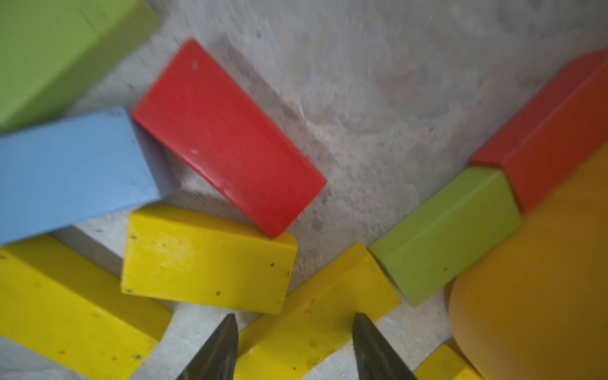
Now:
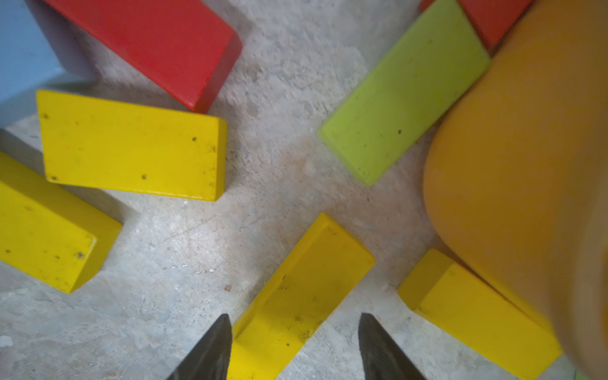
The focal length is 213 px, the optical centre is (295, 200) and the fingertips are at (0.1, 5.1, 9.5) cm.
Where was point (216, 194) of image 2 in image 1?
[281, 308]
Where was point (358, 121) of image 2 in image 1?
[414, 258]
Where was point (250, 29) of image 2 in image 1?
[328, 160]
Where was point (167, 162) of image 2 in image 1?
[242, 282]
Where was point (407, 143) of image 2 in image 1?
[449, 278]
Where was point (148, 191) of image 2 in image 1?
[219, 305]
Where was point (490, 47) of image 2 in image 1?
[524, 212]
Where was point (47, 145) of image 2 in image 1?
[128, 262]
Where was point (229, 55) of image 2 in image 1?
[313, 191]
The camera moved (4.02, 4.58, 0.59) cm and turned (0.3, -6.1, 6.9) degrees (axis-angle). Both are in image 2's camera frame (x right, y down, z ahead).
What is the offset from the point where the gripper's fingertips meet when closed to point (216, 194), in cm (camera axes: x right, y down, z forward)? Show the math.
Same point in image 1: (281, 308)
Lens distortion: small
With the camera's turn undone = (281, 308) rotated by (-0.3, 6.1, -6.9) degrees = (317, 309)
Parallax in y = 309 - 194 = 115 px
Pixels from centre = 309 - 200 = 109 px
Depth = (focal length × move down - pixels from centre × move ahead) / parallax = (213 × 4.58 - 109 × 0.59) / 115 = (975.54 - 64.31) / 115 = 911.23 / 115 = 7.9 cm
Right of the camera = (x - centre x) × depth / focal length = (216 - 295) × 7.9 / 213 = -2.9 cm
Down from the camera = (y - centre y) × depth / focal length = (194 - 200) × 7.9 / 213 = -0.2 cm
Offset = (right, down, depth) - fingertips = (-2.9, -0.2, 7.9) - (0.1, 5.1, 9.5) = (-3.0, -5.3, -1.6) cm
Between the fingers? no
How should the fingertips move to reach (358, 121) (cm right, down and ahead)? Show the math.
Same point in image 1: (414, 258)
Lens distortion: small
With the camera's turn undone = (414, 258) rotated by (-0.3, 6.1, -6.9) degrees = (453, 246)
Parallax in y = 246 - 121 = 125 px
Pixels from centre = 246 - 200 = 46 px
Depth = (focal length × move down - pixels from centre × move ahead) / parallax = (213 × 4.58 - 46 × 0.59) / 125 = (975.54 - 27.14) / 125 = 948.4 / 125 = 7.6 cm
Right of the camera ≈ 2.2 cm
Down from the camera ≈ -2.6 cm
Offset = (right, down, depth) - fingertips = (2.2, -2.6, 7.6) - (0.1, 5.1, 9.5) = (2.1, -7.7, -1.9) cm
Between the fingers? no
